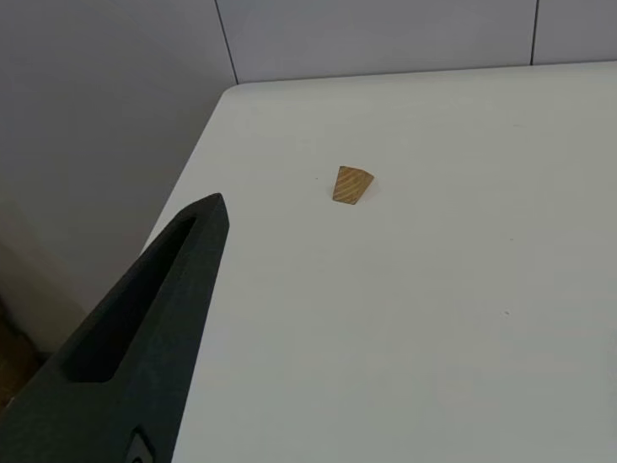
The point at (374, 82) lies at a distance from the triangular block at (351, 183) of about 24.5 centimetres.
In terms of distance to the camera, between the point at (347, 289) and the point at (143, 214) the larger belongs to the point at (143, 214).
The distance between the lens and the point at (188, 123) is 83.3 centimetres.
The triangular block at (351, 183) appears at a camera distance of 52.2 centimetres.
